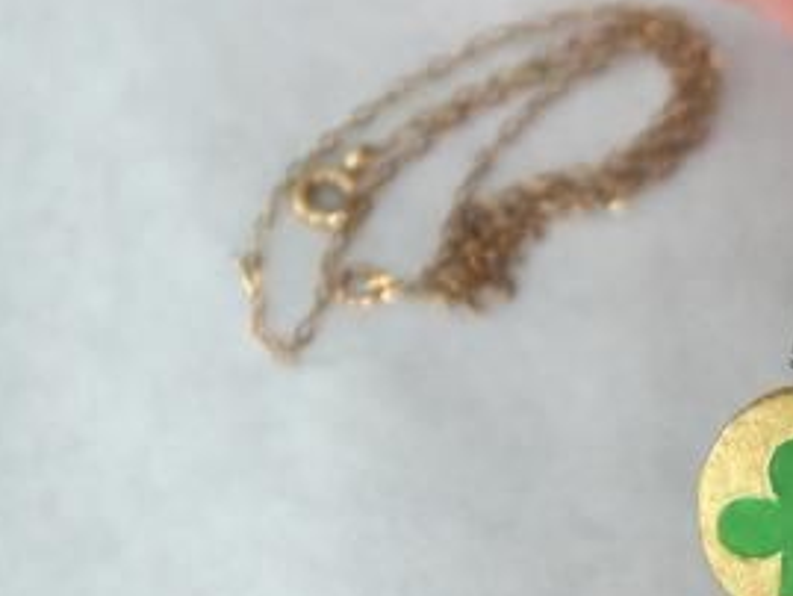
### Which of the two, the gold chain at x=476, y=210 or the gold coin-shaped charm at x=788, y=511, is further from the camera?
the gold chain

### Give the depth of the spot at x=514, y=193 relative to the camera. Measure in cm. Round it.
33 centimeters

### Give the depth of the spot at x=667, y=181 relative to the camera. Measure in cm. Round it.
33 centimeters

### Depth estimate for the spot at x=84, y=237, please. Measure in cm. Round it.
32 centimeters

